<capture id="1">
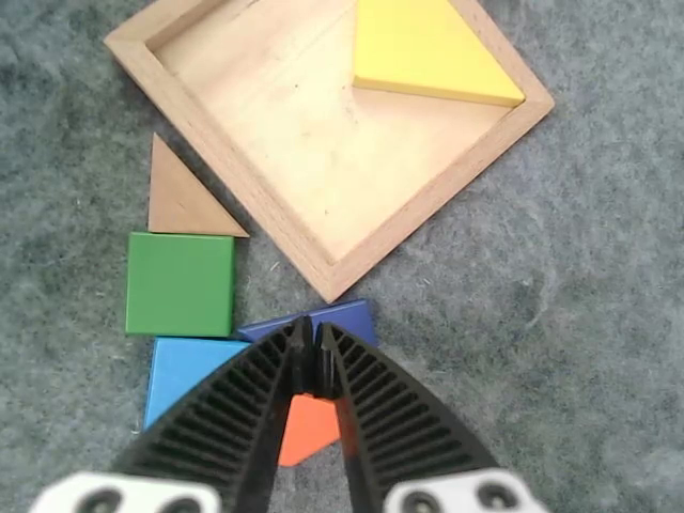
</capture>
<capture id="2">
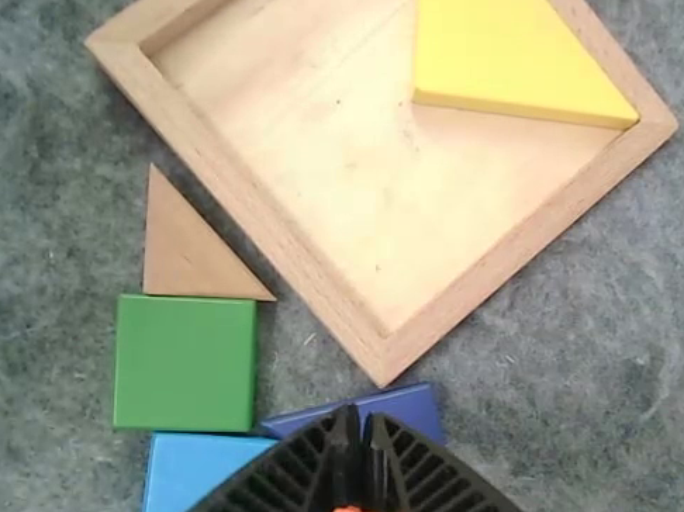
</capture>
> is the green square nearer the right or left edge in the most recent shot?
Left
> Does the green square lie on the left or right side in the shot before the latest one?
Left
